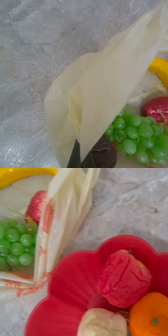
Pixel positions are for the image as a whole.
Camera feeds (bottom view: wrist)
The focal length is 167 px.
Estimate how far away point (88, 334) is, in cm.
18.7
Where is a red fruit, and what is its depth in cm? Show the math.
Location: (123, 278)
Edges: (107, 299), (139, 260)
Size in the image = sqrt((139 - 107)^2 + (299 - 260)^2) = 50 px
Physical size: about 6.3 cm
Distance from the camera = focal length * physical size / size in the image = 167 * 6.3 / 50 = 21.0 cm
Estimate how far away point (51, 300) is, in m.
0.232
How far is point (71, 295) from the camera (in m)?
0.254
